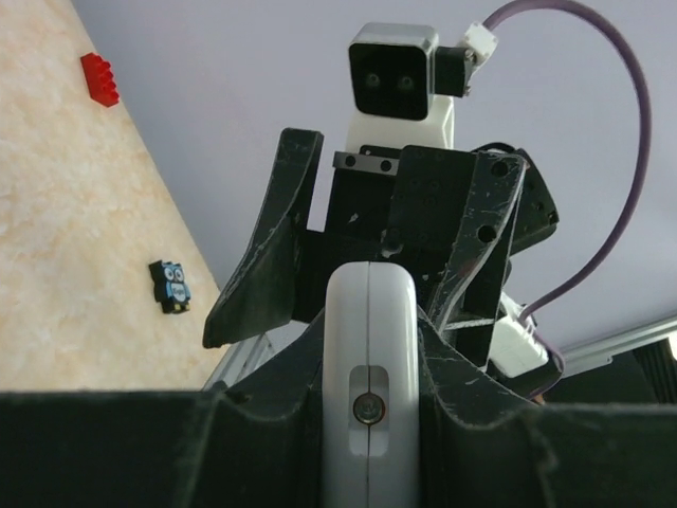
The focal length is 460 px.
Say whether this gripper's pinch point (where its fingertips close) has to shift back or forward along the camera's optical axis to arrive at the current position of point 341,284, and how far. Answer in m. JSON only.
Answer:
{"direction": "back", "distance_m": 0.060}

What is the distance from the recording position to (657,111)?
2.259 ft

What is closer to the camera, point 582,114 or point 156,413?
point 156,413

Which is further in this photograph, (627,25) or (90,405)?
(627,25)

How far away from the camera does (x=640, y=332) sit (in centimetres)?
81.0

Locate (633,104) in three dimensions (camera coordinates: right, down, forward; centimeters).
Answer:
(47.0, -23.9, 69.0)

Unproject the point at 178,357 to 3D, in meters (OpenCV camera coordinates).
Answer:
(-0.207, 0.134, 0.609)

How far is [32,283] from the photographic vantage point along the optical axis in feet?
1.442

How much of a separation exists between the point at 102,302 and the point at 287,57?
0.451 meters

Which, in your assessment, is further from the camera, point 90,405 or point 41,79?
point 41,79

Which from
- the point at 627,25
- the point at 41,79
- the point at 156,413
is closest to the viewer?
the point at 156,413

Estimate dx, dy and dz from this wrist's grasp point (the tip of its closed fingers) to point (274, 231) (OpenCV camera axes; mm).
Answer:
(-40, -30, 62)

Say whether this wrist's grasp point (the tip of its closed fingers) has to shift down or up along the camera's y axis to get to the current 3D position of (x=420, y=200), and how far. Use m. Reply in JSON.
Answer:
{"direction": "up", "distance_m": 0.046}

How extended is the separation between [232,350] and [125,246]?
0.247 meters

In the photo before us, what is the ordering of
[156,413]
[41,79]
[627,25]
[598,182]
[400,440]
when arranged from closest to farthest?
1. [156,413]
2. [400,440]
3. [41,79]
4. [627,25]
5. [598,182]

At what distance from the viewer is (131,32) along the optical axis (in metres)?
0.734

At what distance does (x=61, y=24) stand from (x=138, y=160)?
0.632 feet

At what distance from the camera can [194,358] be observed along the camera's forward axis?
2.106 ft

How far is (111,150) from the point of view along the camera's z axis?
636 millimetres

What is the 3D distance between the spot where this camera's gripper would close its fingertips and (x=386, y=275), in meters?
0.062

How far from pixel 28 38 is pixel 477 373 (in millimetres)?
670

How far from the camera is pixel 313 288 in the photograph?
244mm

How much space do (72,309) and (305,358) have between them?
453mm

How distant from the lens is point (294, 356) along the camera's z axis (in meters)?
0.102

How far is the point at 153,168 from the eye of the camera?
0.725m

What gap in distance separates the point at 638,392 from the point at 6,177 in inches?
43.81

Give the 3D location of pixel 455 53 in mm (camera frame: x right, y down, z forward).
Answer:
(58, -100, 223)
